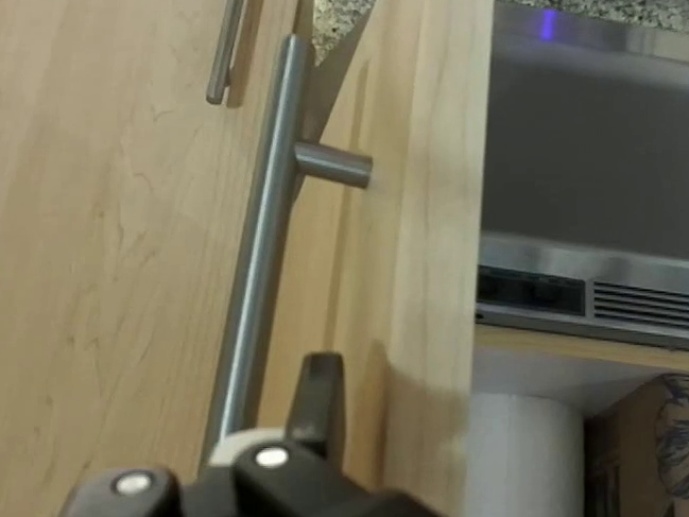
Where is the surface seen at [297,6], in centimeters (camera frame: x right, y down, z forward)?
(-3.7, -20.6, 66.0)

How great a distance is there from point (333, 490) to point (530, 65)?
424 mm

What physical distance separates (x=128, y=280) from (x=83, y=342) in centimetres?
5.1

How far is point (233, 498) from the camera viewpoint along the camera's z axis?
0.11m

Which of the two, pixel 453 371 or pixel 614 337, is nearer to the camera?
pixel 453 371

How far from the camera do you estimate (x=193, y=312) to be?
539mm

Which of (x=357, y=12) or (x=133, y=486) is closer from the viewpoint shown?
(x=133, y=486)

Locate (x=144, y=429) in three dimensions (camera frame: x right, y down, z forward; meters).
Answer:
(-0.127, 0.110, 0.506)

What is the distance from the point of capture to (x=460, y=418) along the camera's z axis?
148 millimetres

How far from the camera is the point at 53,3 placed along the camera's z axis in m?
0.63

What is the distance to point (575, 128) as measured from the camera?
0.51 meters

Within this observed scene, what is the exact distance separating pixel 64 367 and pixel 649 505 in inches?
17.23

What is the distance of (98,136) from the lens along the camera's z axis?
0.59 meters

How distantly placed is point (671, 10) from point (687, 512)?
789mm

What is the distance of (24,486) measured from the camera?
486mm

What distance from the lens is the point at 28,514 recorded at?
480 mm

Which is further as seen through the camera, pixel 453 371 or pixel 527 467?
pixel 527 467

